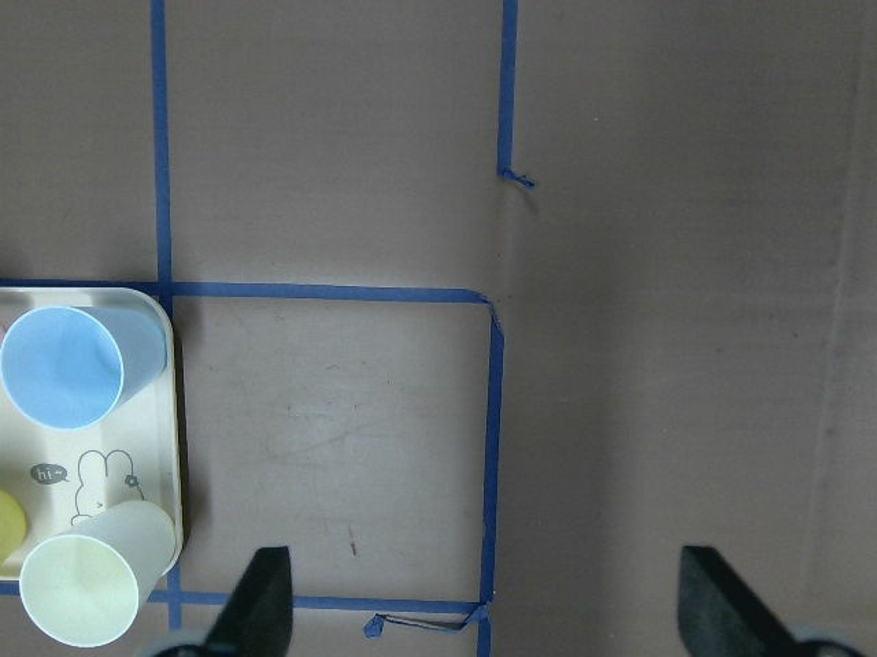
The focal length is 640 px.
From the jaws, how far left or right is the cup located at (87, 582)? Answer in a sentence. The horizontal offset in the image from the tool tip to the cup located at (87, 582) is 10.6 in left.
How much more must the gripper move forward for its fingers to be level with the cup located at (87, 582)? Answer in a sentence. The approach depth from the fingertips to the cup located at (87, 582) is about 10.9 in.
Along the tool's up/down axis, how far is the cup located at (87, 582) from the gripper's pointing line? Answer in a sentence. Looking through the wrist camera, the vertical separation between the gripper's forward line and the cup located at (87, 582) is 6.1 in down.
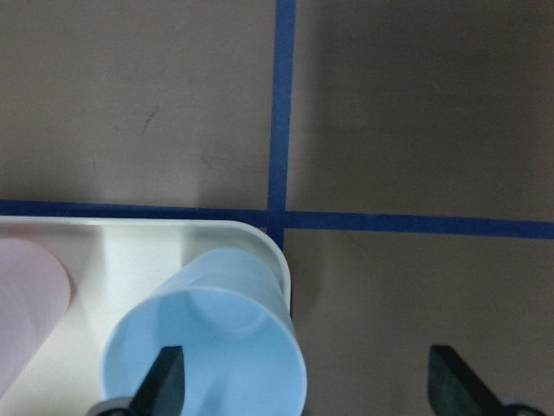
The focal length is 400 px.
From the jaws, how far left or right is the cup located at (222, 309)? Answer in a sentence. The horizontal offset in the image from the tool tip to the cup located at (222, 309) is 1.8 in left.
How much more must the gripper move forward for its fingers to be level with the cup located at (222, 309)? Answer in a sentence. The approach depth from the fingertips to the cup located at (222, 309) is about 2.8 in.
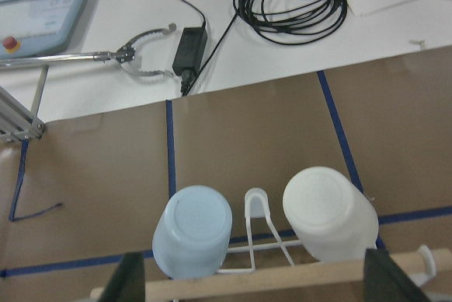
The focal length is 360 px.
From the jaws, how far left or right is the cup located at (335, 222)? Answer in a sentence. The horizontal offset in the image from the tool tip to the cup located at (335, 222) is 3.4 in right.
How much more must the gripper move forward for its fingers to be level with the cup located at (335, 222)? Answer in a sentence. The approach depth from the fingertips to the cup located at (335, 222) is about 6.5 in.
